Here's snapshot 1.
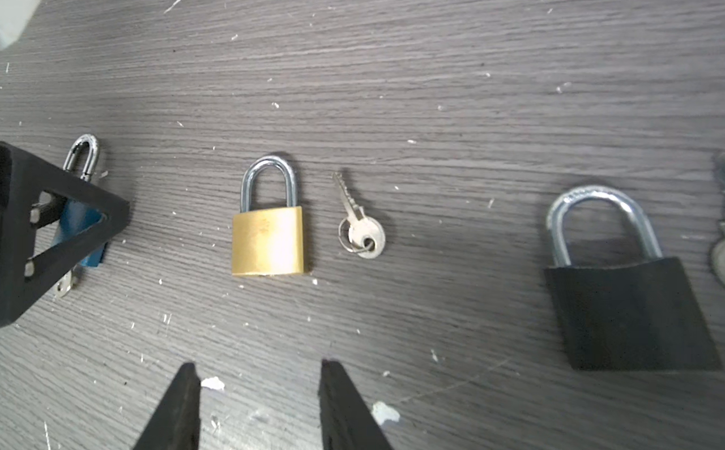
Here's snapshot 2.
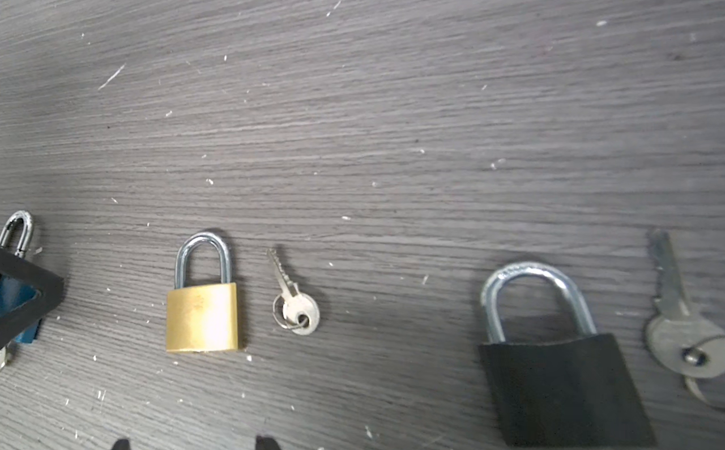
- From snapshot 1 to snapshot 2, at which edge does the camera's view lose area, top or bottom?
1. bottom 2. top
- 1
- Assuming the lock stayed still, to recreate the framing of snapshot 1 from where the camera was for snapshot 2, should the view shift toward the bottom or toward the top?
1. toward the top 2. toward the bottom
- 2
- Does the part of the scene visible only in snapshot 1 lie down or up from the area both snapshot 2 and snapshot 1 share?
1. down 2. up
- 1
